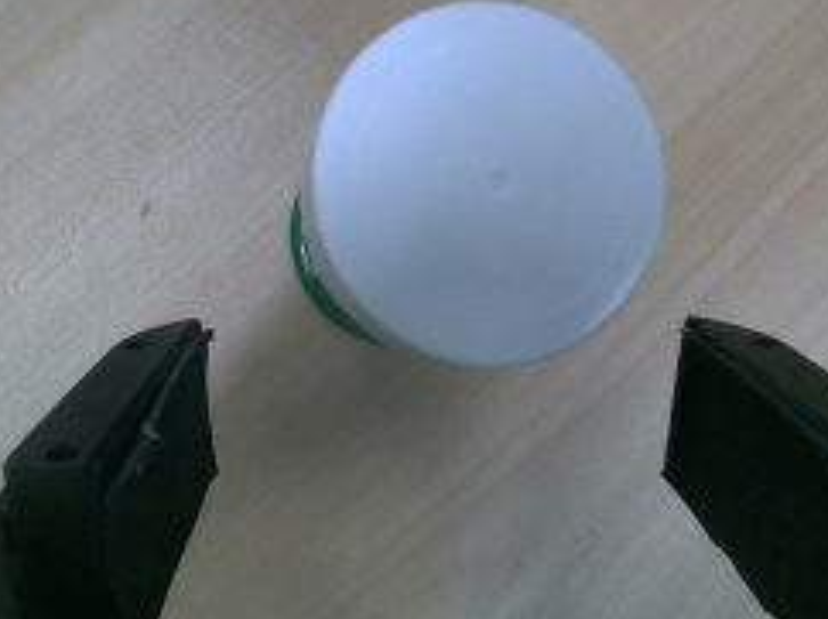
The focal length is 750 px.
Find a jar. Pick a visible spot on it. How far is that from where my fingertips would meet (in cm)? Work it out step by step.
Where the fingertips would meet: at (433, 371), depth ≈ 11.4 cm
Jar: at (484, 186), depth ≈ 8.1 cm
Ahead = object depth - fingertip depth = 8.1 - 11.4 = -3.3 cm
Right of the fingertips ≈ 0.3 cm
Down from the fingertips ≈ -2.2 cm
Distance = √(ahead² + right² + down²) = √((-3.3)² + 0.3² + (-2.2)²) = 4.0 cm
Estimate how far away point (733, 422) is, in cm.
8.5
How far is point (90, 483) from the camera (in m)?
0.064
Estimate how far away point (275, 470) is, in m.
0.132
